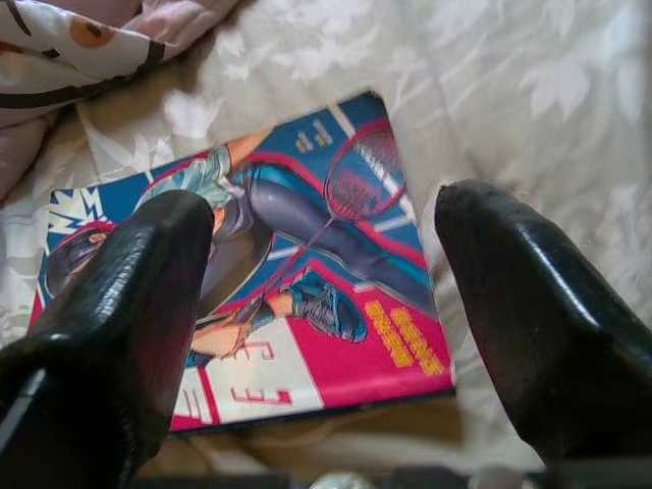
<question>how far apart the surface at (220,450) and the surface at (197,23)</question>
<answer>Somewhere around 28.0 centimetres.</answer>
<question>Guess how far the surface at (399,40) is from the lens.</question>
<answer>The depth is 24.8 centimetres.</answer>
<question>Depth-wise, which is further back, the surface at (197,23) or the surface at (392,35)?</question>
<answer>the surface at (197,23)</answer>
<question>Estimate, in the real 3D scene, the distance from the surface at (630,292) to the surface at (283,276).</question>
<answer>Roughly 14.0 centimetres.</answer>
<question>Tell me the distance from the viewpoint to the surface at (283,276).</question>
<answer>Somewhere near 18.9 centimetres.</answer>
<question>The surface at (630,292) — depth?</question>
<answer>The camera is 15.3 centimetres from the surface at (630,292).</answer>
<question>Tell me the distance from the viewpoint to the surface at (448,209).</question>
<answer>9.7 centimetres.</answer>
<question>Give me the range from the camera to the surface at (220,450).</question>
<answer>Somewhere near 16.9 centimetres.</answer>
